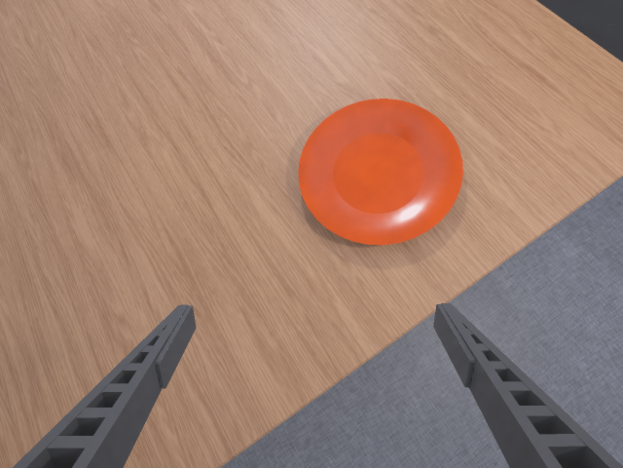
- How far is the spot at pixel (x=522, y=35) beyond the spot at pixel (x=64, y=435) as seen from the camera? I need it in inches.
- ~13.7 in
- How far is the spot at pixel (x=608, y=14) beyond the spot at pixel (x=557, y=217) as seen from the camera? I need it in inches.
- ~8.2 in
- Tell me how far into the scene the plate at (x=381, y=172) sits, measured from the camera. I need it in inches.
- ~16.1 in
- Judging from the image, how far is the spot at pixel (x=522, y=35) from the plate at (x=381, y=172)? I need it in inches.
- ~10.1 in
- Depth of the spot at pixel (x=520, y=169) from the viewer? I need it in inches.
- ~15.3 in
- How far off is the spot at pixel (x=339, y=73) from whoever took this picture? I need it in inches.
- ~18.3 in
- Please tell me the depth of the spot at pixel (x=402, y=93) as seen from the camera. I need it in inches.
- ~17.4 in
